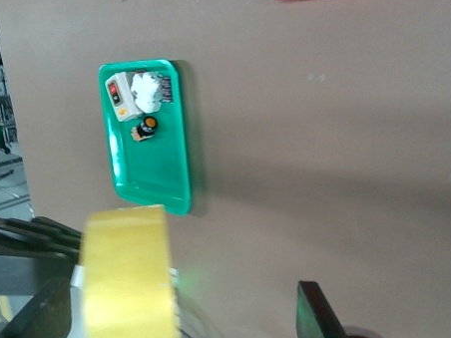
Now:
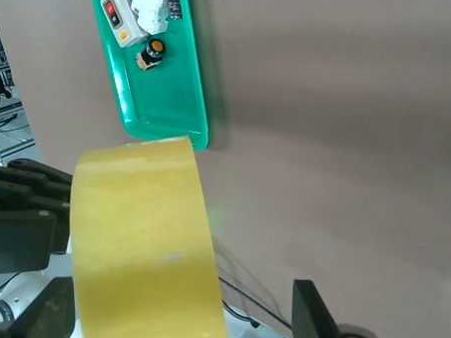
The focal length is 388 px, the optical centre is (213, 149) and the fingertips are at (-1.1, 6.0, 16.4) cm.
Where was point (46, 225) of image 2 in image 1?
[62, 263]
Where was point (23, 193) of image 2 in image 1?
[45, 241]
